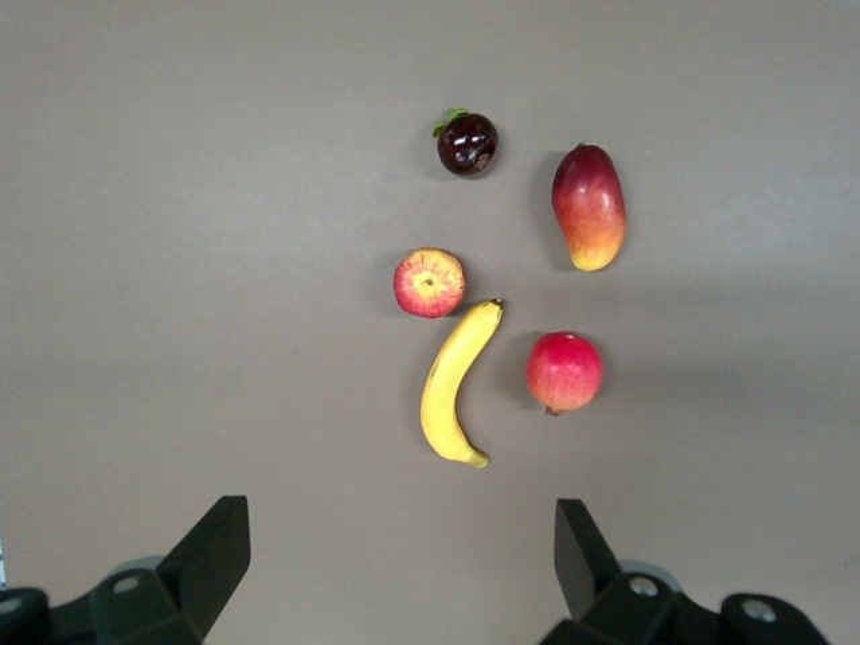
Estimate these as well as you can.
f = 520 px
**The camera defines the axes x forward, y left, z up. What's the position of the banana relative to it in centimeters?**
(56.7, -0.6, -10.4)

